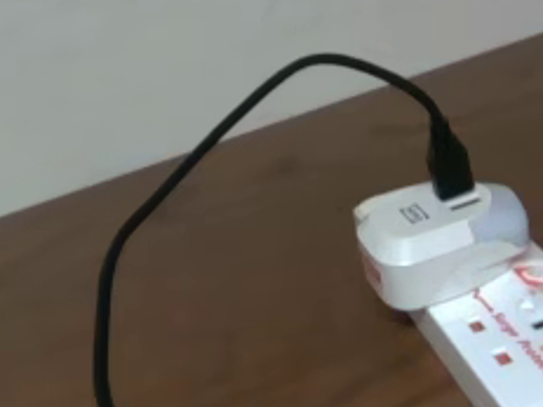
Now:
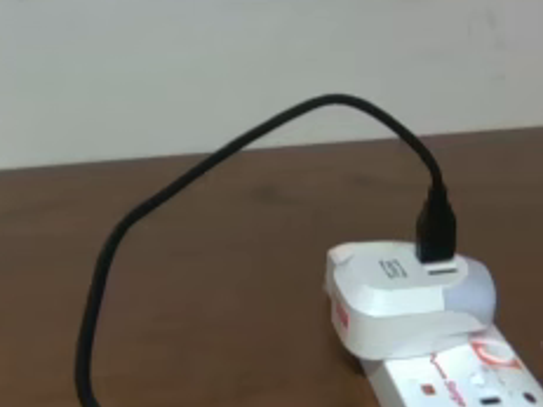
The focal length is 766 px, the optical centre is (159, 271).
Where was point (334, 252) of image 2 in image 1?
[360, 209]
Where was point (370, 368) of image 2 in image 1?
[416, 317]
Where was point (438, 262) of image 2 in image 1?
[459, 196]
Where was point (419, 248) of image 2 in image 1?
[436, 186]
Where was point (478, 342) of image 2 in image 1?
[520, 266]
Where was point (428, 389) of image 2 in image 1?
[477, 326]
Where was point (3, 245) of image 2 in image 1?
[41, 280]
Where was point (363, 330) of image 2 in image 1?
[397, 282]
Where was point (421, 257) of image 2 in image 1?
[441, 195]
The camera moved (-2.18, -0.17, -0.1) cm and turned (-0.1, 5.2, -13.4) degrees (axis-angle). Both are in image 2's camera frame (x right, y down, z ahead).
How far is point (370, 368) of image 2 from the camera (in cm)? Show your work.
Same point in image 1: (416, 317)
Lens distortion: small
With the camera's turn undone = (416, 317) rotated by (0.1, -5.2, 13.4) degrees = (324, 363)
Disparity in x = 324 - 370 = -46 px
Pixels from centre = 324 - 159 = 165 px
Depth = (focal length * move right - pixels from centre * move ahead) / disparity = (766 * (-2.18) - 165 * (-0.1)) / (-46) = (-1669.88 - (-16.5)) / (-46) = -1653.38 / (-46) = 35.9 cm
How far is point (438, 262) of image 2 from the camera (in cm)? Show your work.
Same point in image 1: (459, 196)
Lens distortion: small
With the camera's turn undone = (459, 196) rotated by (0.1, -5.2, 13.4) degrees = (391, 258)
Disparity in x = 391 - 438 = -47 px
Pixels from centre = 391 - 159 = 232 px
Depth = (focal length * move right - pixels from centre * move ahead) / disparity = (766 * (-2.18) - 232 * (-0.1)) / (-47) = (-1669.88 - (-23.2)) / (-47) = -1646.68 / (-47) = 35.0 cm
